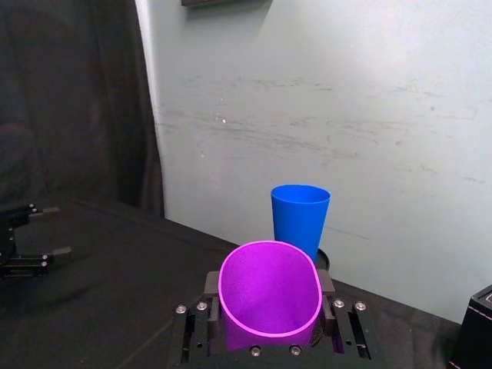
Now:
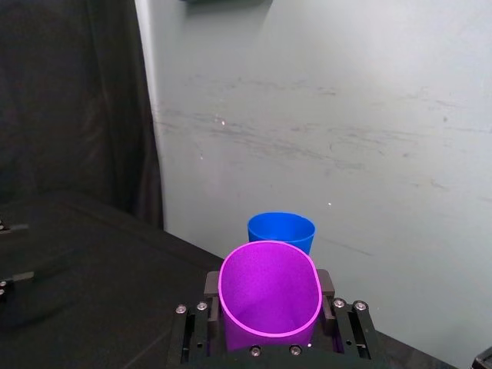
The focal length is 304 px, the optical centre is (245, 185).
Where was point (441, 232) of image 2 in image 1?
[433, 212]
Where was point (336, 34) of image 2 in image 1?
[331, 34]
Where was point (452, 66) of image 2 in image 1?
[436, 60]
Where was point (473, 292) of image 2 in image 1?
[463, 266]
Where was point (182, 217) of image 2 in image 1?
[183, 215]
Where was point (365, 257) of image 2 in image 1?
[363, 241]
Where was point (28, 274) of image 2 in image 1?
[66, 250]
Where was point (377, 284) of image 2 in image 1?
[376, 266]
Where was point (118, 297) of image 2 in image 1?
[140, 278]
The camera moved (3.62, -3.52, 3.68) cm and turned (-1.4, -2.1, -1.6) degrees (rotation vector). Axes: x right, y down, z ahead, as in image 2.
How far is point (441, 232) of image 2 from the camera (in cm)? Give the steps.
Same point in image 1: (433, 212)
Lens distortion: small
Corrected for the turn = (433, 212) rotated by (1.4, 2.1, 1.6) degrees = (448, 211)
Disparity in y = 211 − 232 = -21 px
Pixels from centre = 211 − 185 = 26 px
Depth = (focal length × move down − pixels from centre × move ahead) / disparity = (304 × (-3.52) − 26 × 3.68) / (-21) = (-1070.08 − 95.68) / (-21) = -1165.76 / (-21) = 55.5 cm
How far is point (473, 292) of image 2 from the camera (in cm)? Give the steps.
Same point in image 1: (463, 266)
Lens distortion: small
Corrected for the turn = (463, 266) rotated by (1.4, 2.1, 1.6) degrees = (476, 267)
Disparity in y = 267 − 292 = -25 px
Pixels from centre = 267 − 185 = 82 px
Depth = (focal length × move down − pixels from centre × move ahead) / disparity = (304 × (-3.52) − 82 × 3.68) / (-25) = (-1070.08 − 301.76) / (-25) = -1371.84 / (-25) = 54.9 cm
